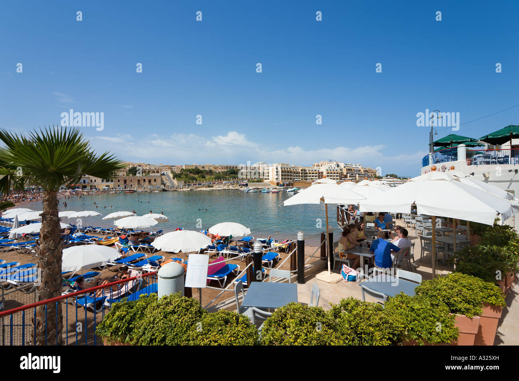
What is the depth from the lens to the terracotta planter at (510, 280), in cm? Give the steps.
Edge pixels: (512, 271), (507, 287)
True size across the view: about 30.7 cm
Size in the image = sqrt((512 - 507)^2 + (287 - 271)^2) = 17 px
Focal length: about 240 px
Distance = focal length * true size / size in the image = 240 * 30.7 / 17 = 433.4 cm
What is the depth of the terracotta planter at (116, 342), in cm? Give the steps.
Edge pixels: (102, 341), (131, 341)
True size across the view: about 27.1 cm
Size in the image = 131 - 102 = 29 px
Distance = focal length * true size / size in the image = 240 * 27.1 / 29 = 224.3 cm
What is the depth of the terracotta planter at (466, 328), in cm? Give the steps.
Edge pixels: (465, 315), (465, 345)
True size across the view: about 31.2 cm
Size in the image = 345 - 315 = 30 px
Distance = focal length * true size / size in the image = 240 * 31.2 / 30 = 249.6 cm
